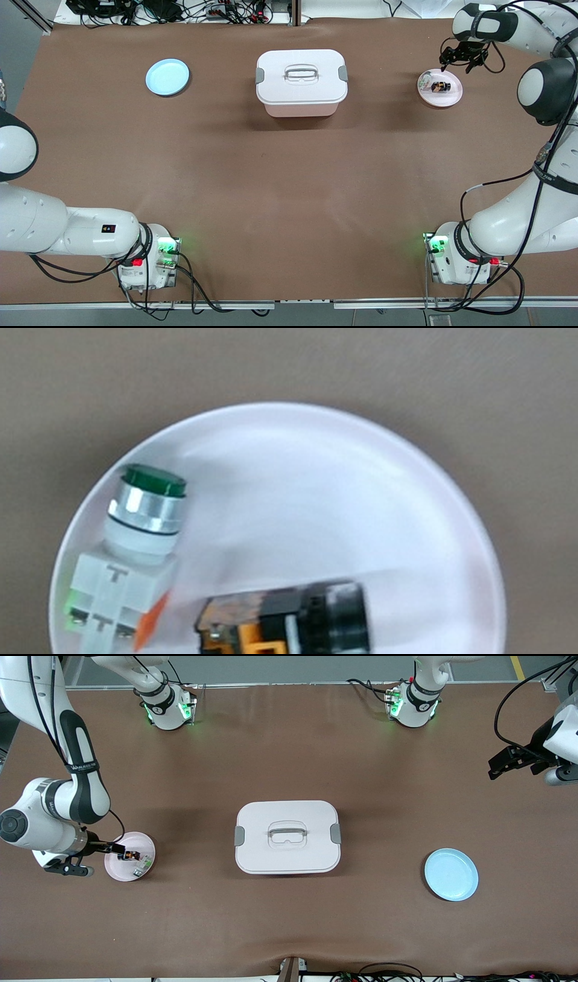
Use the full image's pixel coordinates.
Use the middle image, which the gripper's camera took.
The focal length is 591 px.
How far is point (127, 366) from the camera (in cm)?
23.7
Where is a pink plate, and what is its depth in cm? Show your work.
Location: (446, 543)
Opposite edges: (49, 617), (505, 617)
Apparent span = 505 - 49 = 456 px
Real span ≈ 18.7 cm
Depth = focal length · real span / apparent span = 591 · 18.7 / 456 = 24.2 cm
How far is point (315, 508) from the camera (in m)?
0.249
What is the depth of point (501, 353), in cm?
23.8
